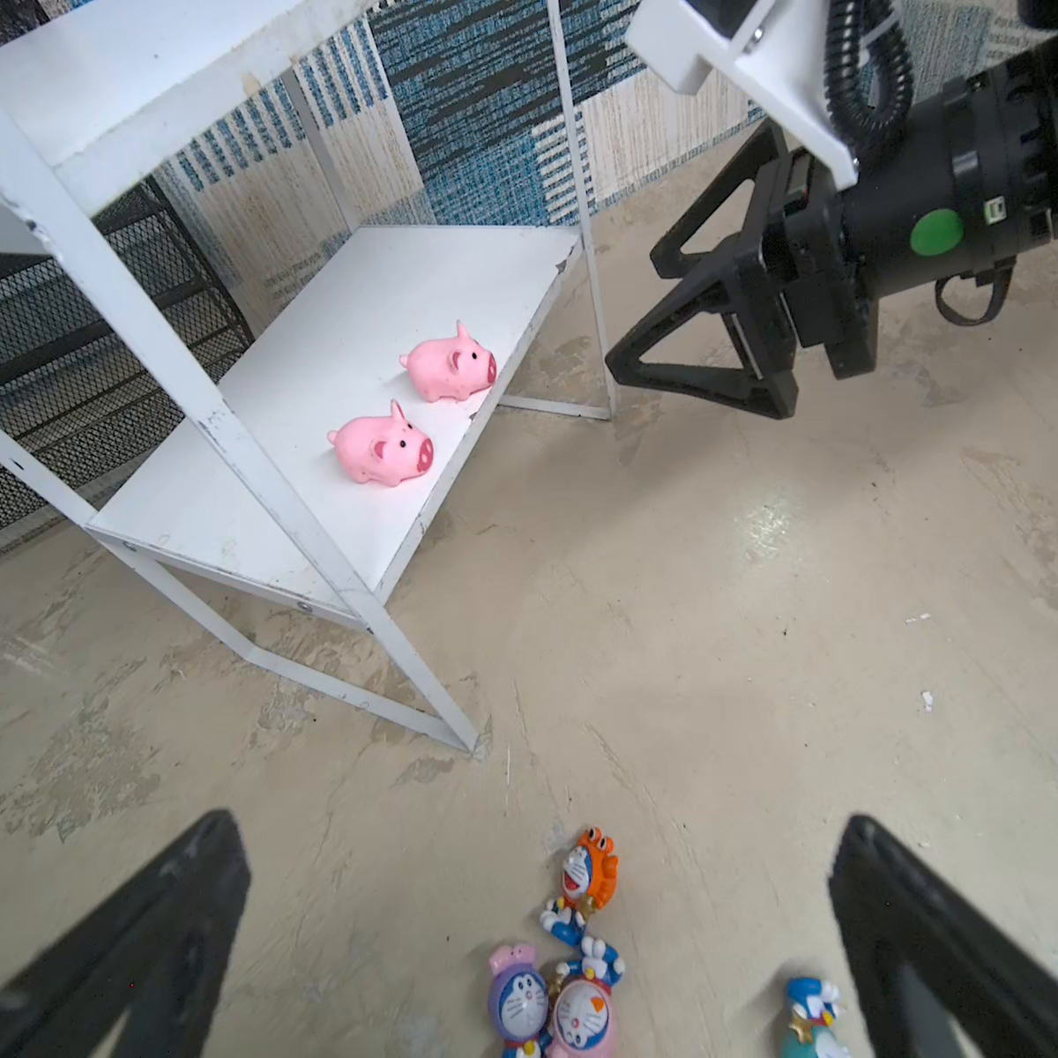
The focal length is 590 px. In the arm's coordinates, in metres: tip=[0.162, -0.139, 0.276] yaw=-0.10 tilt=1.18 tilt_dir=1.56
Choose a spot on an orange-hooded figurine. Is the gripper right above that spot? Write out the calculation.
Orange-hooded figurine: at (588, 871)
Where the gripper would land: (654, 988)
Offset right in the image ≈ -0.026 m
Offset up in the image ≈ 0.044 m
Image right, in the arm's axes = (cos(yaw), sin(yaw)) = (cos(-0.10), sin(-0.10)) = (0.995, -0.100)
Image up, in the arm's axes = (-sin(yaw), cos(yaw)) = (0.100, 0.995)
Move = offset right × image right + offset up × image up = -0.026 × (0.995, -0.100) + 0.044 × (0.100, 0.995) = (-0.021, 0.046) m
Goal = tip + move = (0.162, -0.139) + (-0.021, 0.046) = (0.141, -0.093) m
Length of the move = √((-0.021)² + 0.046²) = 0.051 m
Lined up (within 0.02 m)? 0.051 ≥ 0.02, so no
